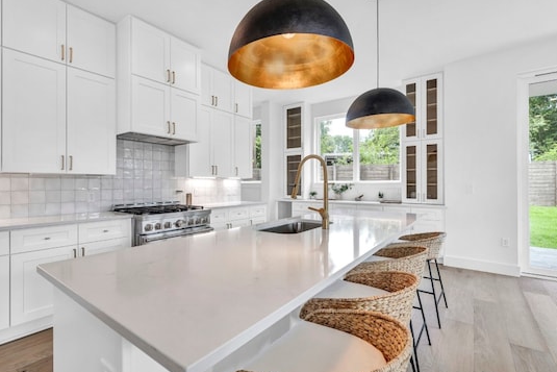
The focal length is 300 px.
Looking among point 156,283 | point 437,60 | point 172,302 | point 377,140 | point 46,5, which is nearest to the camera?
point 172,302

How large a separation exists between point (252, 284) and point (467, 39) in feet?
13.2

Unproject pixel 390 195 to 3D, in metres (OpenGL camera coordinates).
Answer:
(1.93, -0.16, -5.22)

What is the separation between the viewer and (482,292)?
128 inches

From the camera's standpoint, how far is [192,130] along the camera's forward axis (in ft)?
11.6

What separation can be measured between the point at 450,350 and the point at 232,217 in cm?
275

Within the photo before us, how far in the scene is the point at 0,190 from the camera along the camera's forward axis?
241 centimetres

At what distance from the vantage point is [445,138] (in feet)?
14.2

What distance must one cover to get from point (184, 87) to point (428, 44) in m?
2.96

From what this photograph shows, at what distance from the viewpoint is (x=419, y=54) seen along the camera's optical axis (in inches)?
154

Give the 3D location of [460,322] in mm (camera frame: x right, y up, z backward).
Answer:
(1520, -1142, -2562)

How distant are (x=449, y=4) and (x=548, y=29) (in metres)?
1.44

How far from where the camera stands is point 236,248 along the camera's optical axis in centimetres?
142

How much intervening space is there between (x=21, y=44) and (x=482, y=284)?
5101 mm

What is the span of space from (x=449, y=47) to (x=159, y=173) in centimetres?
391

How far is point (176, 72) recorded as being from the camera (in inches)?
132

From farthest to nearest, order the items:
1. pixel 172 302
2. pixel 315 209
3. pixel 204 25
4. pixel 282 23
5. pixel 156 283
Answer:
pixel 204 25 → pixel 315 209 → pixel 282 23 → pixel 156 283 → pixel 172 302

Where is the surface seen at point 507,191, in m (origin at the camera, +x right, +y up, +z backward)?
(2.87, -0.07, -3.87)

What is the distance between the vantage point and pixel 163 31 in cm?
319

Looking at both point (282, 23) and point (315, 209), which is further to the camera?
point (315, 209)

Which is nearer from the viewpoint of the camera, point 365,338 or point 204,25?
point 365,338

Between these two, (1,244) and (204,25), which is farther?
(204,25)

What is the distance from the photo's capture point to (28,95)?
2.36m
